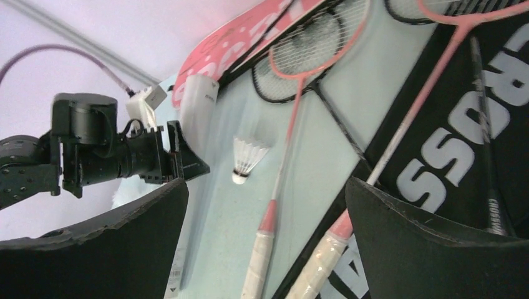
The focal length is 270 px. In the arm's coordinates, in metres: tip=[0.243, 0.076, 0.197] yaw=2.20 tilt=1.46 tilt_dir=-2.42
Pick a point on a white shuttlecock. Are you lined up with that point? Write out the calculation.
White shuttlecock: at (250, 149)
Where the gripper would land, going straight down: (389, 239)
Offset right in the image ~ -0.166 m
Offset up in the image ~ 0.156 m
Image right, in the arm's axes = (cos(yaw), sin(yaw)) = (cos(2.20), sin(2.20)) = (-0.589, 0.808)
Image up, in the arm's axes = (-sin(yaw), cos(yaw)) = (-0.808, -0.589)
Move = offset right * image right + offset up * image up = -0.166 * (-0.589, 0.808) + 0.156 * (-0.808, -0.589) = (-0.028, -0.226) m
Goal = tip + move = (0.243, 0.076) + (-0.028, -0.226) = (0.215, -0.150) m
Length of the move = sqrt((-0.028)**2 + (-0.226)**2) = 0.228 m
Lined up (within 0.02 m)? 0.228 >= 0.02, so no
